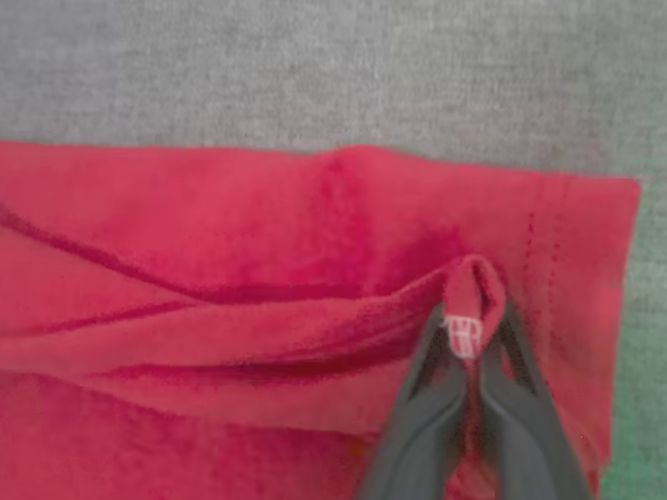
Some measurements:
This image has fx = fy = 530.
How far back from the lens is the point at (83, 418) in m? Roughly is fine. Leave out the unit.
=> 0.12
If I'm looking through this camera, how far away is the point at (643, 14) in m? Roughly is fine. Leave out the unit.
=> 0.11
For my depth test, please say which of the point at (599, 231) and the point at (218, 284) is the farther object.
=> point at (218, 284)
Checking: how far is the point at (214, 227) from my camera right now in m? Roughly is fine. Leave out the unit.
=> 0.12
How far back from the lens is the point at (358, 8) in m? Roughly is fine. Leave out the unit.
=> 0.13
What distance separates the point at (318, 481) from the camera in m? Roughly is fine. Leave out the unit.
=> 0.11
